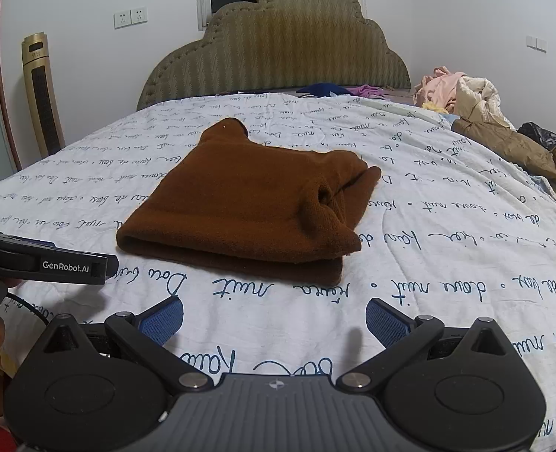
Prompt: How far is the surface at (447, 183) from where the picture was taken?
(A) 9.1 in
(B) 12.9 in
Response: B

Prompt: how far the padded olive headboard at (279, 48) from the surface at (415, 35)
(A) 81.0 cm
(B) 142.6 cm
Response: B

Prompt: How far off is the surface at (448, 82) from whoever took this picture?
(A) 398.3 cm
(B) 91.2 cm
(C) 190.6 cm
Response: B

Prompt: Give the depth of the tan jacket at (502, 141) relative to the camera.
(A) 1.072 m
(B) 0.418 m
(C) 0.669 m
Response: B

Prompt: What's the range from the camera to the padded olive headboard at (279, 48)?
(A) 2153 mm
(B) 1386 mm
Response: B

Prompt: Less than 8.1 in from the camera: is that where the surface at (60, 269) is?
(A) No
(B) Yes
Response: B

